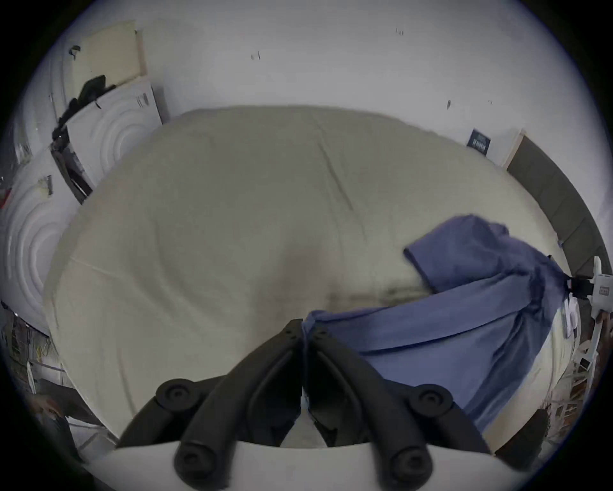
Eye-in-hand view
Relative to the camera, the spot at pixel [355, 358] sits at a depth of 68 mm.
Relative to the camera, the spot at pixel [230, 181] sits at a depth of 291 mm.
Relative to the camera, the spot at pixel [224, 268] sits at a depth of 202 mm.
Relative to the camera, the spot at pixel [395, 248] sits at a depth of 225 mm.
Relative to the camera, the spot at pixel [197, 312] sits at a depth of 171 mm.
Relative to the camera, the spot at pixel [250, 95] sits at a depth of 678 mm.
